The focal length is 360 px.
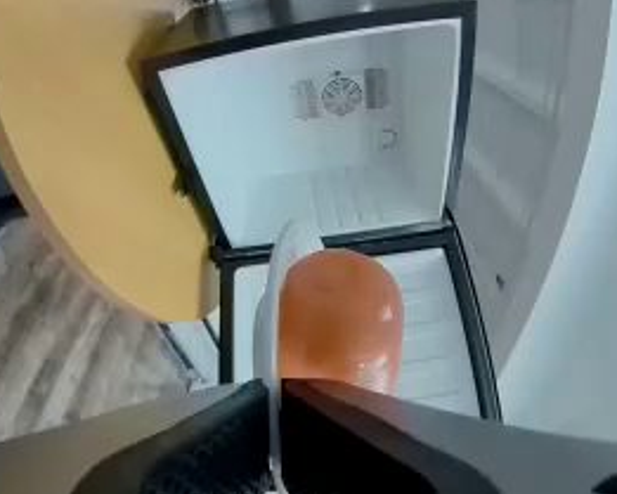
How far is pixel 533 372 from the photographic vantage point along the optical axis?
2640 millimetres

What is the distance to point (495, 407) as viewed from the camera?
0.514 meters

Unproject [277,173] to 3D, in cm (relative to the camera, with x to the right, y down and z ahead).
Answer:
(-7.2, -17.5, 83.5)

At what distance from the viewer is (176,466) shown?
0.070m

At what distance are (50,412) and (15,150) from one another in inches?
46.88

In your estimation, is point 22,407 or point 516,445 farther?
point 22,407

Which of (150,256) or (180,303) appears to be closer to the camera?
(150,256)

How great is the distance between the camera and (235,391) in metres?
0.102

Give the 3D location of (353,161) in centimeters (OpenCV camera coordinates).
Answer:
(10.7, -19.8, 81.9)

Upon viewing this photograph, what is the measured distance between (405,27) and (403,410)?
0.467m

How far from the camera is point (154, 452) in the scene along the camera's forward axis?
0.224 ft

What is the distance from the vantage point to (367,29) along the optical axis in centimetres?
41.1

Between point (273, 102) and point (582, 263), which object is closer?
point (273, 102)

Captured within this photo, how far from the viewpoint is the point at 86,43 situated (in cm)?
33.1

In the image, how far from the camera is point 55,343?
1077 millimetres

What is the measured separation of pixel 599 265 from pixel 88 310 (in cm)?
261.5

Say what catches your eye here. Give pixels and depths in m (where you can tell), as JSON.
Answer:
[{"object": "sausage", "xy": [336, 322], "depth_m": 0.124}, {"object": "plate", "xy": [277, 310]}]

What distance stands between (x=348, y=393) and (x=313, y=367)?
0.024m
